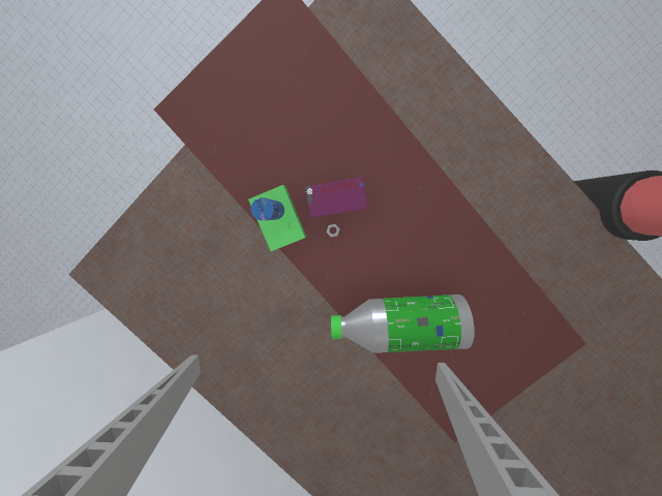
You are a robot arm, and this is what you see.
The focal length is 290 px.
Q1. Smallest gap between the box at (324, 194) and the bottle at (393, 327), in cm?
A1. 12 centimeters

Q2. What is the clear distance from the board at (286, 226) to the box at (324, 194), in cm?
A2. 2 centimeters

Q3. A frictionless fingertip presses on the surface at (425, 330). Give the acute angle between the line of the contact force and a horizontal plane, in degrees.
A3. 83 deg

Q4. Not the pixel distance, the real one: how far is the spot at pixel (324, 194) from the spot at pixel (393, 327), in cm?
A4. 18 centimeters

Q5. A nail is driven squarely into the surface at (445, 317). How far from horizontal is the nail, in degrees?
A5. 60 deg

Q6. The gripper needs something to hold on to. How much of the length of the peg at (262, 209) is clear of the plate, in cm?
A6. 6 centimeters

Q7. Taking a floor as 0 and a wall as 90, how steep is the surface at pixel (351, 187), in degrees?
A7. 0 deg

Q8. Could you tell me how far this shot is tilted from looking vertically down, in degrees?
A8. 7 deg

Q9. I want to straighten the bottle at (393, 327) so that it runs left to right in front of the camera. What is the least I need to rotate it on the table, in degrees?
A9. 4 deg

